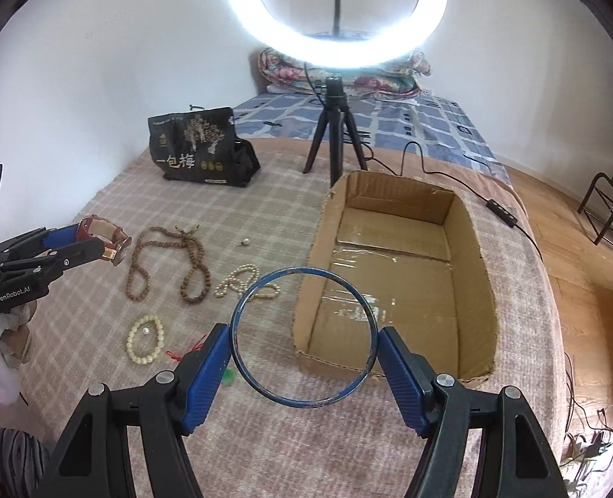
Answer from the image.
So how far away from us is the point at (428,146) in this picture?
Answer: 588 millimeters.
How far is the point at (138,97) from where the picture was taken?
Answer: 514 millimeters.
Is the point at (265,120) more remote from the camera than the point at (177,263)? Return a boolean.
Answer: True
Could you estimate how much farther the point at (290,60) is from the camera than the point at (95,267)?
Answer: 586 millimeters.
